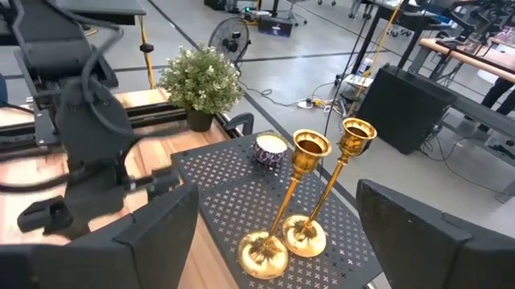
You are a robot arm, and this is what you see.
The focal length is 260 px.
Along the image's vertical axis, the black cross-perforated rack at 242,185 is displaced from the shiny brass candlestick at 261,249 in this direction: up.
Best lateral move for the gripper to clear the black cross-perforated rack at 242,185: right.
